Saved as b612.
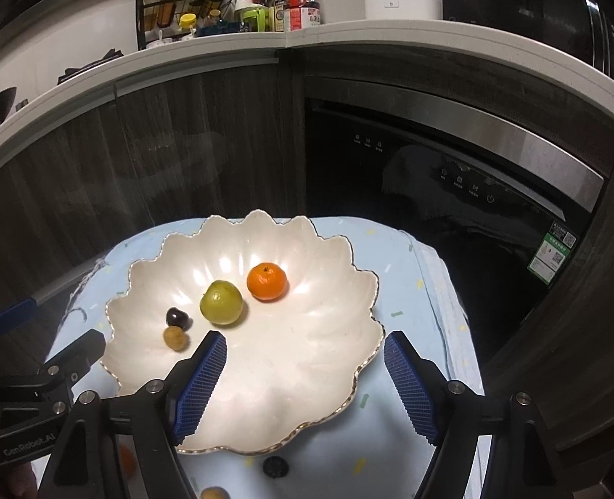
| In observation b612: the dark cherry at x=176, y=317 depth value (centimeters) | 25.7 |
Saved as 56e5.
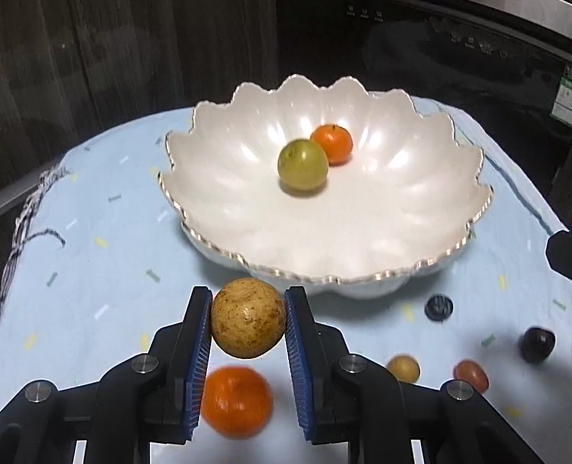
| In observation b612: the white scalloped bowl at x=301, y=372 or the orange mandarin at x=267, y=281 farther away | orange mandarin |
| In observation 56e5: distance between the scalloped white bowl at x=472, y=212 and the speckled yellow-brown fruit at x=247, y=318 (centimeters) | 21.8 |
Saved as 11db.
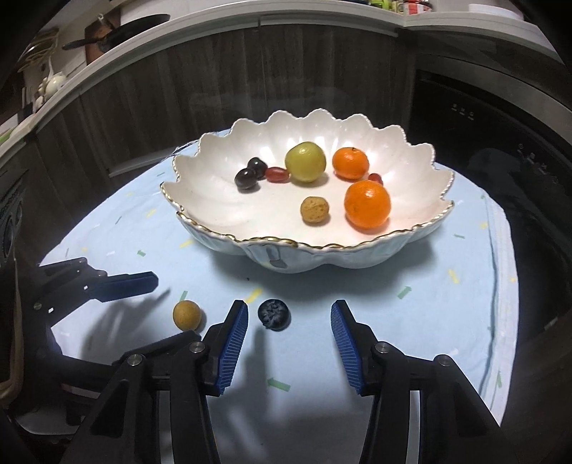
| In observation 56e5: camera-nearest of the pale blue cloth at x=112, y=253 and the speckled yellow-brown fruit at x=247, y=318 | speckled yellow-brown fruit |
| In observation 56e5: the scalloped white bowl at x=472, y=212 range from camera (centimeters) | 25.3 |
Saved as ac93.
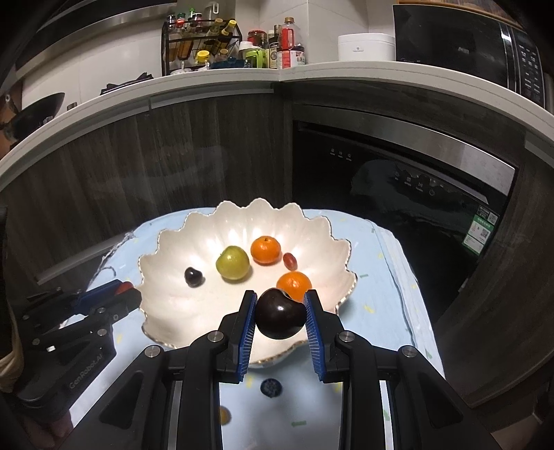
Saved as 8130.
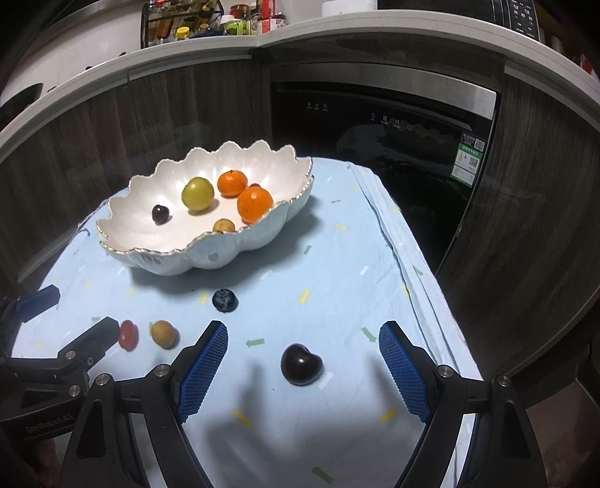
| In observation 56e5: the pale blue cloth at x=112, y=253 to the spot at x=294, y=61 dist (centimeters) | 56.4 |
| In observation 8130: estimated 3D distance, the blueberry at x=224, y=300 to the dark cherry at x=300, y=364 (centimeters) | 9.0 |
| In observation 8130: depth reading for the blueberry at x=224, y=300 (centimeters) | 19.1 |
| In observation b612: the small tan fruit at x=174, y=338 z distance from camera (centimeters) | 23.4 |
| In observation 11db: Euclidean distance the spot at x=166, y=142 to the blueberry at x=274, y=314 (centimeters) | 63.4 |
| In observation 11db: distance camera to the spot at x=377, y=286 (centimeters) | 16.2 |
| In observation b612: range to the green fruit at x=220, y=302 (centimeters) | 25.1 |
